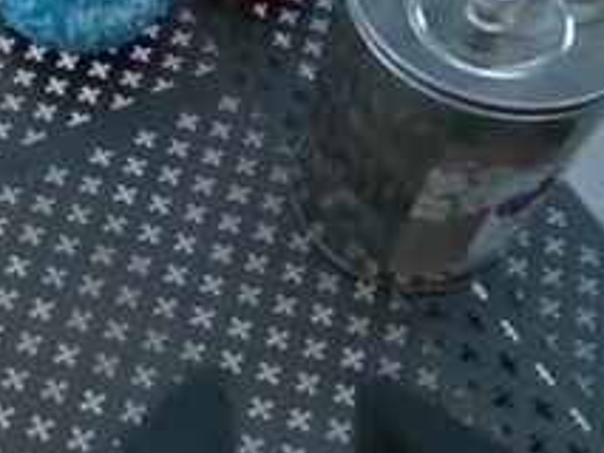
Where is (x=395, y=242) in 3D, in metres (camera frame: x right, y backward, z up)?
(0.025, -0.262, -0.005)

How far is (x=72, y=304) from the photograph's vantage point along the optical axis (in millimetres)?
261

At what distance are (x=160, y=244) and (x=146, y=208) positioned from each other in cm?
1.4

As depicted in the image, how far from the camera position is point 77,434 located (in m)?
0.242

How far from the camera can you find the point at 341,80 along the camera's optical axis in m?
0.236

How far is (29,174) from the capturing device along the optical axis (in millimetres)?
281

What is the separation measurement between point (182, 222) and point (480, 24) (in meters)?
0.108

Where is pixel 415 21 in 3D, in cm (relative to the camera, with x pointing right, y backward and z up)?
(2.6, -22.5, 4.9)

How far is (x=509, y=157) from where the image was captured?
0.736 ft

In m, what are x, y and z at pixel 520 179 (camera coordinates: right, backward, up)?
(0.053, -0.235, 0.011)

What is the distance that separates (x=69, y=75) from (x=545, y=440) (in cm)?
18.8

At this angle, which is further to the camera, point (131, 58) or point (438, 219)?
point (131, 58)

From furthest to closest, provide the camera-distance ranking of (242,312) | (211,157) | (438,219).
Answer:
(211,157) → (242,312) → (438,219)

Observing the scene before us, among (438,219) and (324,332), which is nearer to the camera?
(438,219)

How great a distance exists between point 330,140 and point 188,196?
0.058m

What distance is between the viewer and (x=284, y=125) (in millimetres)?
309

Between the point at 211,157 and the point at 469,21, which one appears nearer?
the point at 469,21

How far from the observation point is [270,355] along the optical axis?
26.5 cm

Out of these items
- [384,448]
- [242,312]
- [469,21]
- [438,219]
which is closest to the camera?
[384,448]

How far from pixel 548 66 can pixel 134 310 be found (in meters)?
0.129

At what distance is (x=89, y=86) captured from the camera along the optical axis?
0.303 metres

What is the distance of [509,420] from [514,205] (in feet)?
0.210

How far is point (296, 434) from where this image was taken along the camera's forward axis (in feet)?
0.833
